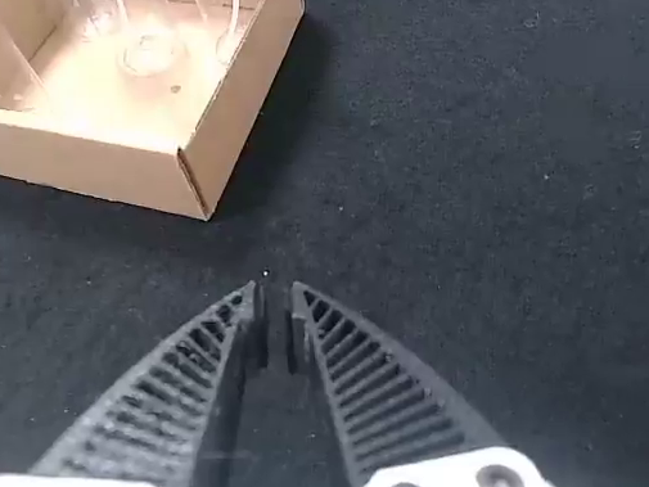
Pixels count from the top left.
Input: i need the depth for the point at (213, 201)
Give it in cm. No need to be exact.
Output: 26
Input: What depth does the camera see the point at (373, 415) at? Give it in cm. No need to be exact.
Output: 9
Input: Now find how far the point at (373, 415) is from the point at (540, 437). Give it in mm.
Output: 144
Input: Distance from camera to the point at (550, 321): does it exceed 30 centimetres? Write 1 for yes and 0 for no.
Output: 0
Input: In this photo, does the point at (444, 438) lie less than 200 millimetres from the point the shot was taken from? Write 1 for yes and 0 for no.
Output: 1
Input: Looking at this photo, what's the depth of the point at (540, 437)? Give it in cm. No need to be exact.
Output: 21
